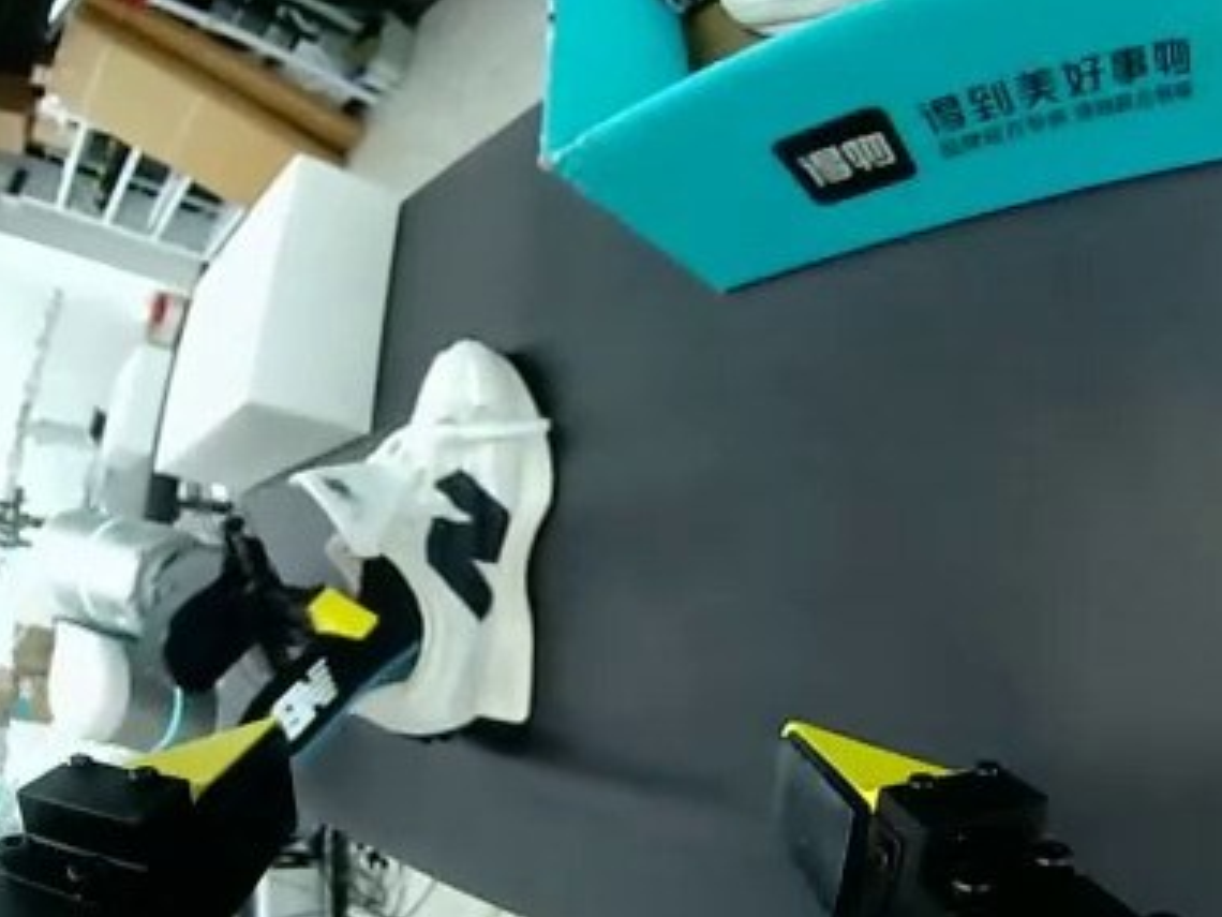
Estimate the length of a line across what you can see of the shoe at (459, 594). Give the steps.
Real size ≈ 21.5 cm
Opposite edges: (411, 414), (492, 719)
Size in the image = √((492 - 411)² + (719 - 414)²) = 316 px
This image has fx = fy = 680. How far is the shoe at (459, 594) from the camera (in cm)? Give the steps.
Depth = focal length × real size / size in the image = 680 × 21.5 / 316 = 46.3 cm
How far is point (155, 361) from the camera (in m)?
1.680
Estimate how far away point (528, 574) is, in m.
0.477
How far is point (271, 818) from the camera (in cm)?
9.5
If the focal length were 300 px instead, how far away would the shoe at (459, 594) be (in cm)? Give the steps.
Depth = focal length × real size / size in the image = 300 × 21.5 / 316 = 20.4 cm
